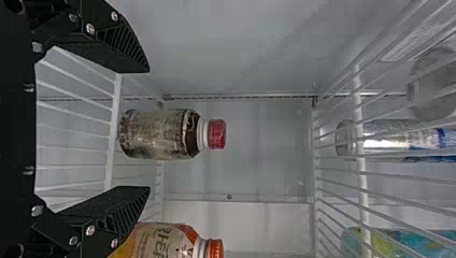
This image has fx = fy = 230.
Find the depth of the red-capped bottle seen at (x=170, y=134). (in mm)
approximately 271 millimeters
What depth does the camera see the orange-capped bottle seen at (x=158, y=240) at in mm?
approximately 261 millimeters
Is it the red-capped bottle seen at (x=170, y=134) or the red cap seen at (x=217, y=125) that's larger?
the red-capped bottle
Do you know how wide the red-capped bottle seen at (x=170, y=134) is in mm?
approximately 61 millimeters
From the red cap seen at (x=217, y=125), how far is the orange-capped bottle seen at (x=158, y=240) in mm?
approximately 148 millimeters
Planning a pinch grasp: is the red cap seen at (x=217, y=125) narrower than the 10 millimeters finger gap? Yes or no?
no
